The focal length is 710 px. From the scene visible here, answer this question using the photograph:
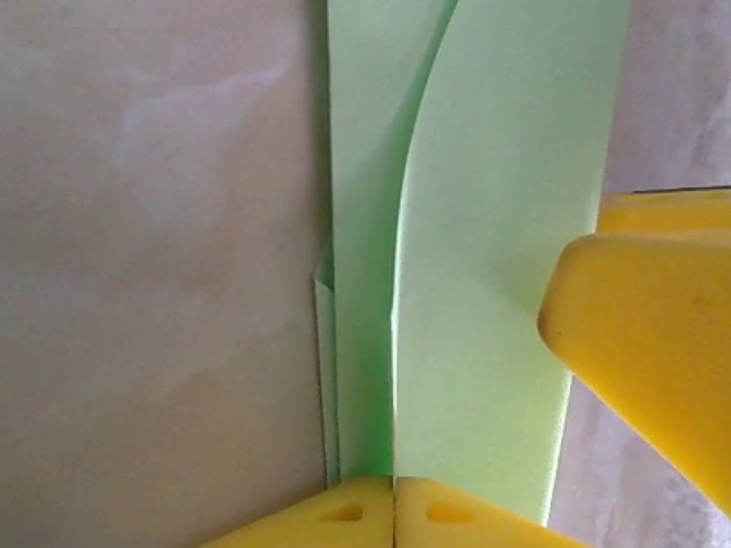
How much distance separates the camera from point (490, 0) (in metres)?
0.09

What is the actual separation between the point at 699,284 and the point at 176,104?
59 millimetres

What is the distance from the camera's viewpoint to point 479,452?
10.1 cm

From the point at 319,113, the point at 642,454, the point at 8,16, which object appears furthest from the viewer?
the point at 642,454

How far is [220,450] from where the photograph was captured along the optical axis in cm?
7.8

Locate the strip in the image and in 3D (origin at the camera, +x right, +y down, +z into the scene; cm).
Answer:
(492, 182), at (1.7, -1.2, 9.5)

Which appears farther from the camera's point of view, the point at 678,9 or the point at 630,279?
the point at 678,9

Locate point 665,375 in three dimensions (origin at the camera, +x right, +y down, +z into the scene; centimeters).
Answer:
(3.5, 1.2, 8.0)

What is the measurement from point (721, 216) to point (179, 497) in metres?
0.10

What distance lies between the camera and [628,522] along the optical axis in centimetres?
21.1

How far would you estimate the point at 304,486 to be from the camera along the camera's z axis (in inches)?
3.57

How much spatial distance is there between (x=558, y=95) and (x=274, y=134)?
0.04 m

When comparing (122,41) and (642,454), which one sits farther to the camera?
(642,454)

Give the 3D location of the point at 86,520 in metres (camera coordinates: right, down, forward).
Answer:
(-0.026, 0.023, 0.067)

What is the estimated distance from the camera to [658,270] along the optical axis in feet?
0.27

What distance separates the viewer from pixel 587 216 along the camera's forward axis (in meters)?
0.11

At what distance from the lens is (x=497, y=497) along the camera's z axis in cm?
10.4
